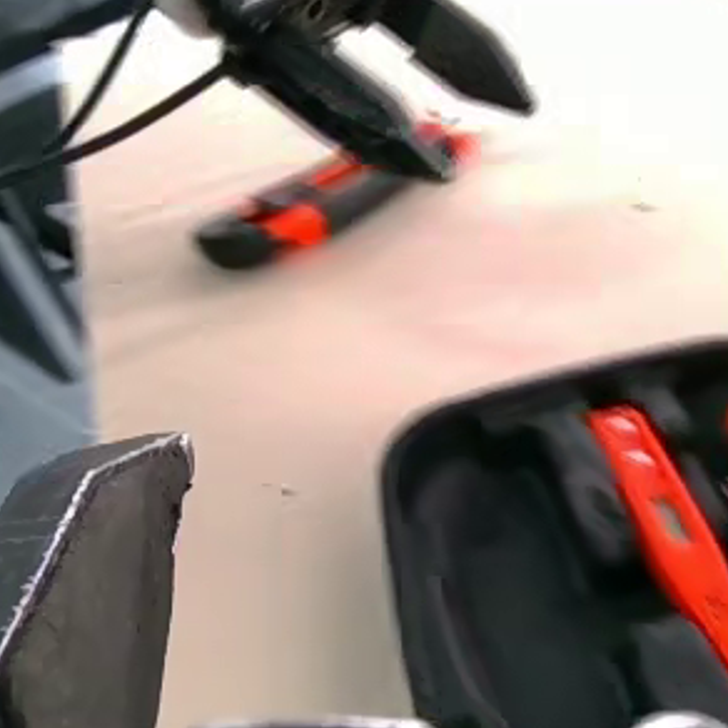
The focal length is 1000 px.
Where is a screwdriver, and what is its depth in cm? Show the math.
Position in the image: (686, 562)
Edge pixels: (665, 592), (726, 558)
Size in the image = sqrt((726 - 665)**2 + (592 - 558)**2) = 70 px
Actual size ~ 1.9 cm
Depth = focal length * actual size / size in the image = 1000 * 1.9 / 70 = 27.1 cm
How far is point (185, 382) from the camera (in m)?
0.364
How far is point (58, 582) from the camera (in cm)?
6.7
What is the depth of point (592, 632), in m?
0.262
